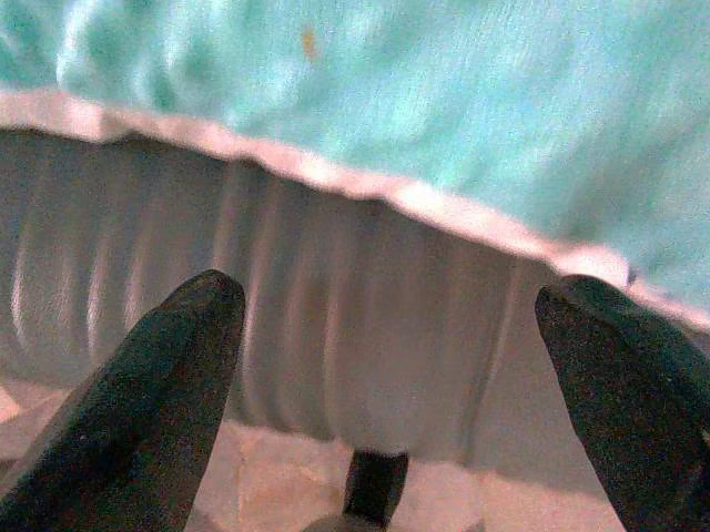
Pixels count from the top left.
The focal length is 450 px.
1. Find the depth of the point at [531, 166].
0.112 m
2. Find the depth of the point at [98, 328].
0.169 m
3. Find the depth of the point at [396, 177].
0.136 m
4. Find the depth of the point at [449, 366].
0.163 m
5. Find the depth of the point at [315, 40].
0.102 m
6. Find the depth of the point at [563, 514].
0.559 m
